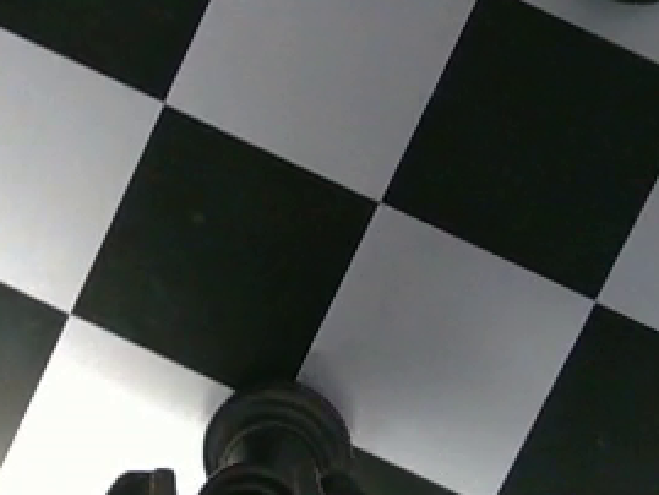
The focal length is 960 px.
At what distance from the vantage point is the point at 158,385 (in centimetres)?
13.1

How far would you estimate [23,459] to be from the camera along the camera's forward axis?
0.131 m

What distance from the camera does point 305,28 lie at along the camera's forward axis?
0.409 feet

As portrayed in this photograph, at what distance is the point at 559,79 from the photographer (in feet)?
0.418

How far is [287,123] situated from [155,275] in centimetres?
2.7

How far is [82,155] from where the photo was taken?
0.126m

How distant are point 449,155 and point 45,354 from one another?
6.1cm

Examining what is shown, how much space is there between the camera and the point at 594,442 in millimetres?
135

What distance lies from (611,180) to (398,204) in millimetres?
28

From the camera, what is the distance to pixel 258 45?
0.409 feet

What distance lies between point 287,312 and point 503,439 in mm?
34

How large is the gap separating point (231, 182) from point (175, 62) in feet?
0.058

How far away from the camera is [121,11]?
0.123m

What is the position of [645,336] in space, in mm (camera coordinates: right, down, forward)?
(42, 12, 133)

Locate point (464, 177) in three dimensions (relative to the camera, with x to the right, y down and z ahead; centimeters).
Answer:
(1.7, -0.9, 12.9)

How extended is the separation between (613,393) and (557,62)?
4.5 centimetres

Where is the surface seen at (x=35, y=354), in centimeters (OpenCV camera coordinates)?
(-4.1, 1.5, 12.9)

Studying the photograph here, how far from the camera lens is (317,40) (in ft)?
0.410
